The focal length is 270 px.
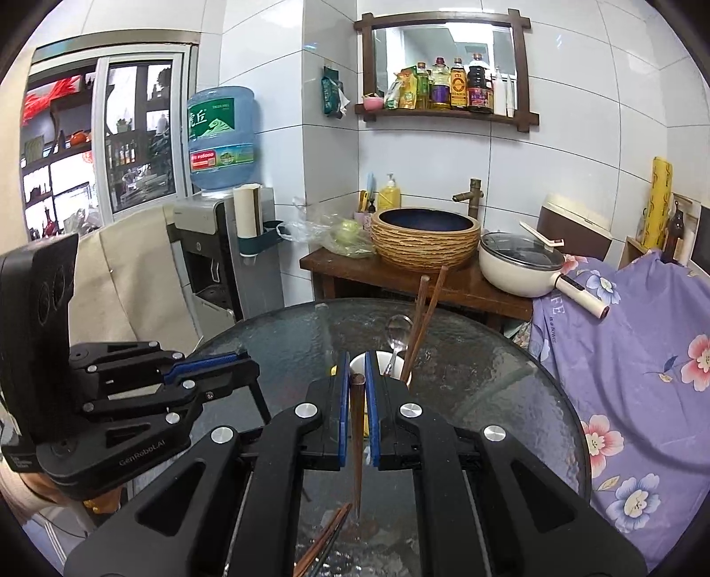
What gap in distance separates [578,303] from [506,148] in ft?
2.24

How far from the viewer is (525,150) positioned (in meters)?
0.83

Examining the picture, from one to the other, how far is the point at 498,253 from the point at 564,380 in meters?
0.40

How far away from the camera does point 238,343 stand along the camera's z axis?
55.8 cm

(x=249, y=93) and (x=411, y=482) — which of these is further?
(x=249, y=93)

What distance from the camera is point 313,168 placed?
0.94 meters

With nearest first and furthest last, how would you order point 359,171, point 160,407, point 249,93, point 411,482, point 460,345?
point 160,407, point 411,482, point 460,345, point 249,93, point 359,171

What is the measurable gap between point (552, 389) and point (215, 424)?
61.3cm

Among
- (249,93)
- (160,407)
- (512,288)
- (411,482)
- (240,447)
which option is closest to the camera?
(240,447)

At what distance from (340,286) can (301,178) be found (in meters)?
0.43

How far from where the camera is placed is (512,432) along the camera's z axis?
0.34 m

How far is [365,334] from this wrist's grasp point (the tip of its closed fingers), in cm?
46.6

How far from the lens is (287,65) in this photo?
72.6cm

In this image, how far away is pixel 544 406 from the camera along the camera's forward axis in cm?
36.8

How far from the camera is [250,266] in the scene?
0.99 m

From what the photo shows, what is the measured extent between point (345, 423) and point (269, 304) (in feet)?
3.70

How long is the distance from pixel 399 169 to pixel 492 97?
1.758 ft

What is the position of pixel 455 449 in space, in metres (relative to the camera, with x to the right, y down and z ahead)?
(0.027, 0.044, 0.061)

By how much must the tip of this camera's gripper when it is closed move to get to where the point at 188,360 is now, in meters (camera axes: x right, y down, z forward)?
(-0.106, 0.010, 0.016)

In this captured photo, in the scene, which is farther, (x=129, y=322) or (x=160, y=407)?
(x=129, y=322)

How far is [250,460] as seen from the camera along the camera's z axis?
0.209ft

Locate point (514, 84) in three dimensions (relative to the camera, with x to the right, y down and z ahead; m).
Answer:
(0.629, -0.793, 0.708)

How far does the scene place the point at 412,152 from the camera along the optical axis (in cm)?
107.2

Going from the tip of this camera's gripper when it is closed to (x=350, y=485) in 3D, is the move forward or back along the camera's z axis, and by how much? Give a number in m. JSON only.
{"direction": "forward", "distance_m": 0.162}

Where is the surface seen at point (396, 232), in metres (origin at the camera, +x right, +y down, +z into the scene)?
(0.124, -0.160, 0.803)

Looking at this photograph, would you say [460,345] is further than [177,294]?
No

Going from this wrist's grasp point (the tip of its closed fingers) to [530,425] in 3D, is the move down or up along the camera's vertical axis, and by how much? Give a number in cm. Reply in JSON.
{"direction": "down", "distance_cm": 19.6}
